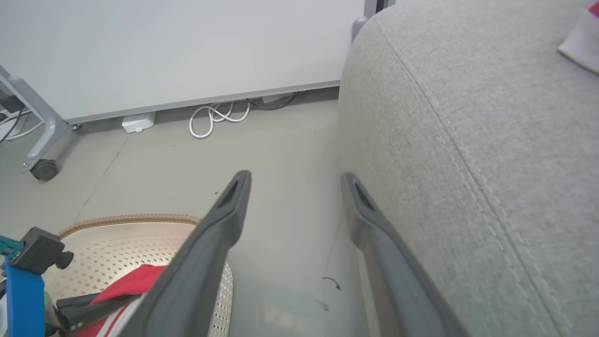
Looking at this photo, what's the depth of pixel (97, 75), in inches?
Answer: 23.6 in
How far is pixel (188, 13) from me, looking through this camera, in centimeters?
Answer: 51.0 cm
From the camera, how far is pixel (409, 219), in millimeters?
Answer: 151 mm
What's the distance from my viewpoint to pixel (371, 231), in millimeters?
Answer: 72 mm
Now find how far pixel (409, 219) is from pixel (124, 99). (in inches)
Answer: 32.1 in
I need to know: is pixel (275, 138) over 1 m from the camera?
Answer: no
